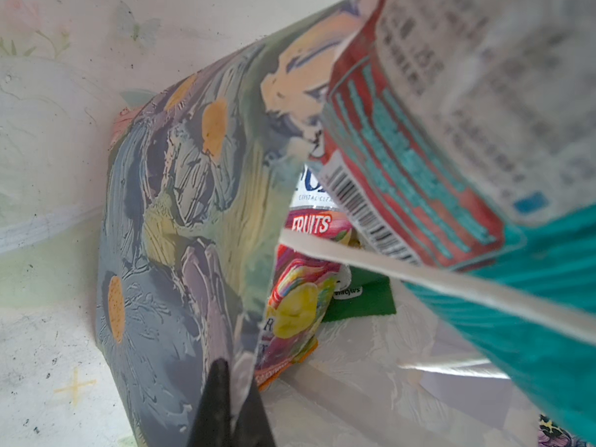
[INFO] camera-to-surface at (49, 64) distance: 23.0 cm
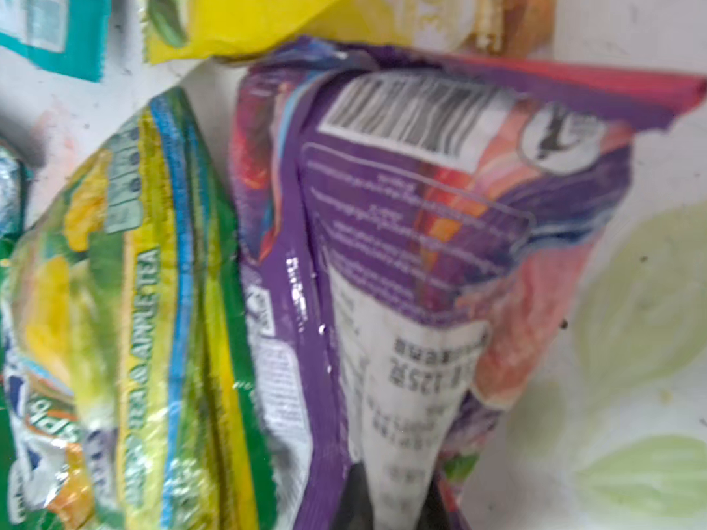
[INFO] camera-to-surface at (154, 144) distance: 13.8 cm
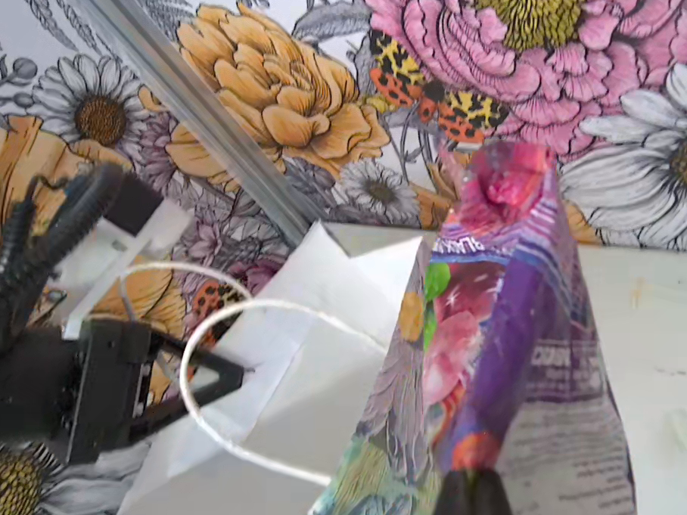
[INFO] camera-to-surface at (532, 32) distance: 38.5 cm
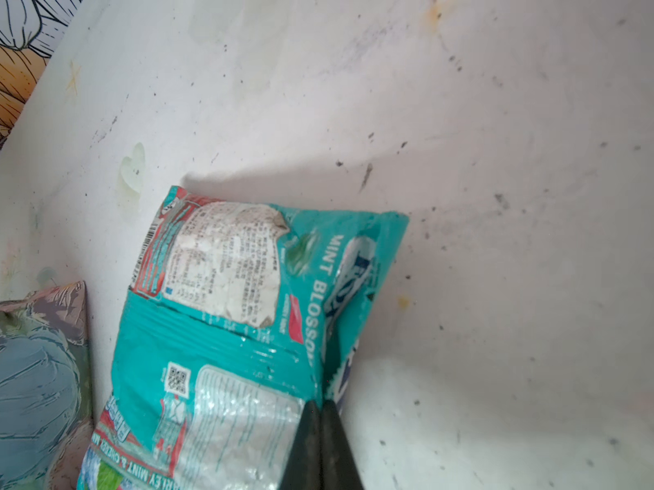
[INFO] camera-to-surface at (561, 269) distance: 8.7 cm
